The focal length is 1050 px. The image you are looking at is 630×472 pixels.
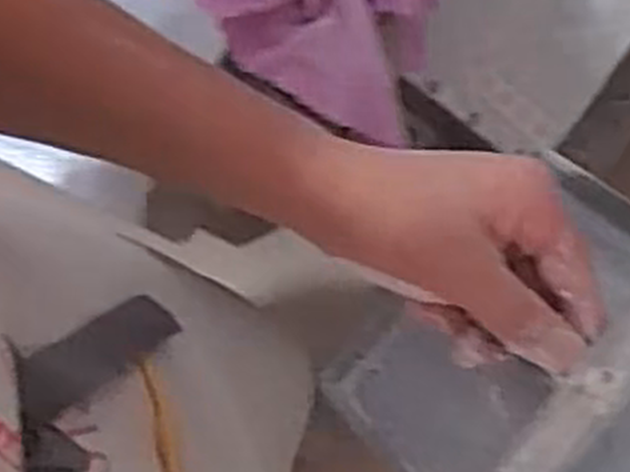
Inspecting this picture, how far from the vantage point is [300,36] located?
66.4cm

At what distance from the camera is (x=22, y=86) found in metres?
0.482

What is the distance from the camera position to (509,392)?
543mm

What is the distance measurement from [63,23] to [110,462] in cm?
19.7

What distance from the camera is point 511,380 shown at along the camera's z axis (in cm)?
54.3

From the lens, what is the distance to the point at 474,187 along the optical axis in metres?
0.431

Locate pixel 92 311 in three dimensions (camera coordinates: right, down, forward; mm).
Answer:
(-114, 38, 584)

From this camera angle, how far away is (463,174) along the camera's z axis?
1.429 ft

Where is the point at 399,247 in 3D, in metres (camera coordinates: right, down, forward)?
(0.035, 0.004, 0.427)

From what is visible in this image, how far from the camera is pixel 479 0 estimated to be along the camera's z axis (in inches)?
36.29

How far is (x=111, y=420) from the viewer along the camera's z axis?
52.3 cm

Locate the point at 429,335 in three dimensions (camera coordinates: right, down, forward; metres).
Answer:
(0.061, 0.052, 0.557)

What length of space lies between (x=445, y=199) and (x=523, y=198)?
3.3 cm

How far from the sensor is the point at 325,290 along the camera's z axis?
150.4 centimetres

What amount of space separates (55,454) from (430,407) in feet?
0.617
